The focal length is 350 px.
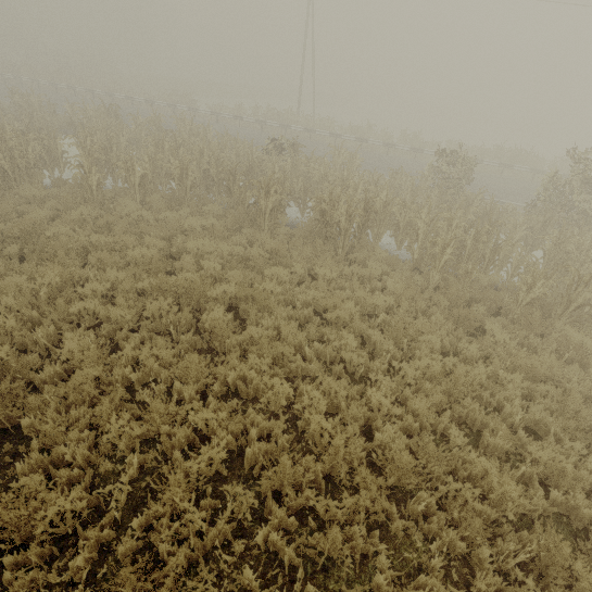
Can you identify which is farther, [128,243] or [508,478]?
[128,243]

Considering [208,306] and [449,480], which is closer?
[449,480]

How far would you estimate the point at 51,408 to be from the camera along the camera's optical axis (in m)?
4.89

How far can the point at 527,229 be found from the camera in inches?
539

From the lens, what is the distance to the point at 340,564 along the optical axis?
3.85 meters

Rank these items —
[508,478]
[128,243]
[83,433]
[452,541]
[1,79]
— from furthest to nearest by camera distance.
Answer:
[1,79]
[128,243]
[83,433]
[508,478]
[452,541]

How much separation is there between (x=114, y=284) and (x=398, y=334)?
6196 millimetres

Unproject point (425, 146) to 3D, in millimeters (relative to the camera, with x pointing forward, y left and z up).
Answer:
(28464, -10690, 12316)

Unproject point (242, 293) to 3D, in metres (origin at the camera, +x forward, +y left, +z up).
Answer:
(7.83, 1.17, 0.04)

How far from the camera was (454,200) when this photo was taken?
1475 cm

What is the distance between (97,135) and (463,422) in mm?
17670

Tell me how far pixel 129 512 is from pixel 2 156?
1302 cm

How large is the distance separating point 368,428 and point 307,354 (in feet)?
5.64

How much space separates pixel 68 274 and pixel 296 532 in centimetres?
740

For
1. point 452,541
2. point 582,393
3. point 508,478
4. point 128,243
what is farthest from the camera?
point 128,243

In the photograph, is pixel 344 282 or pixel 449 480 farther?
pixel 344 282

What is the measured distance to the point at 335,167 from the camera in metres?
16.4

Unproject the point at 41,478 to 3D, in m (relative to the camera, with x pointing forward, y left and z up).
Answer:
(4.09, 2.92, -2.11)

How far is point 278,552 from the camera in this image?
389 centimetres

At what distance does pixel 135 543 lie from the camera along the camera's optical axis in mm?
3751

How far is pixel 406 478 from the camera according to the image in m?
4.76
